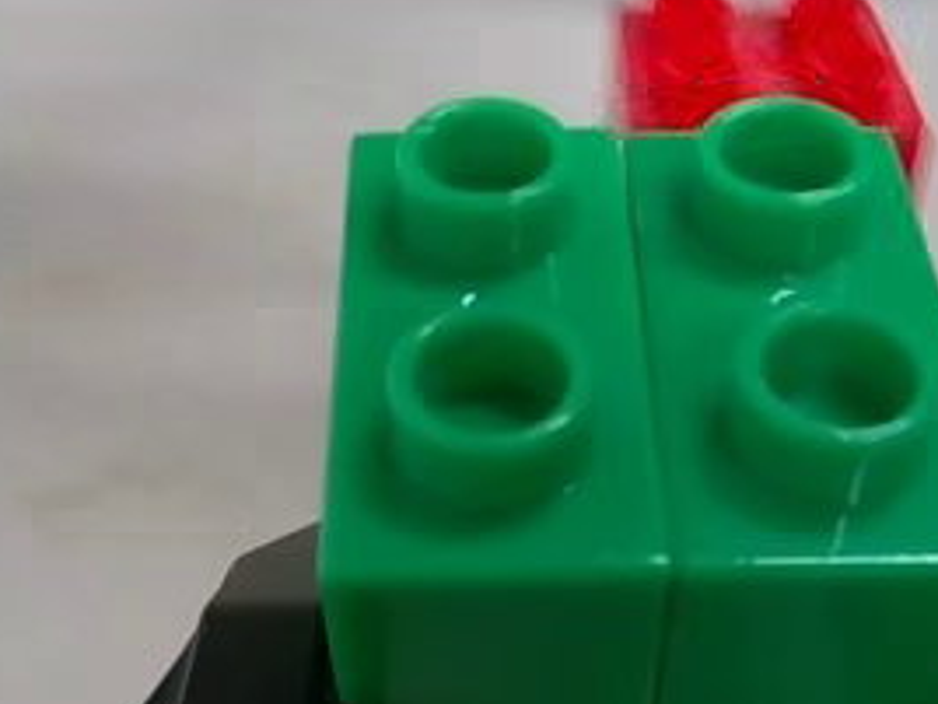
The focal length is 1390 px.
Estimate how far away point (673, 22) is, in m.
0.147
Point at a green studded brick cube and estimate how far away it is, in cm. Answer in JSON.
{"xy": [491, 562], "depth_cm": 6.5}
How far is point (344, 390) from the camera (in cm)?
7.3
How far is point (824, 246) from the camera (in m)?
0.076
